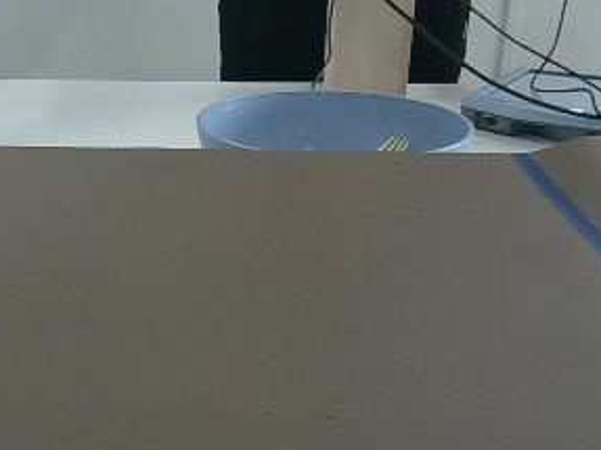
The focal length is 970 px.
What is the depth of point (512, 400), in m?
0.335
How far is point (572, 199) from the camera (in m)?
0.521
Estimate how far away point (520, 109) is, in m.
1.011
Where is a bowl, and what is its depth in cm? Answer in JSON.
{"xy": [298, 118], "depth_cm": 78.1}
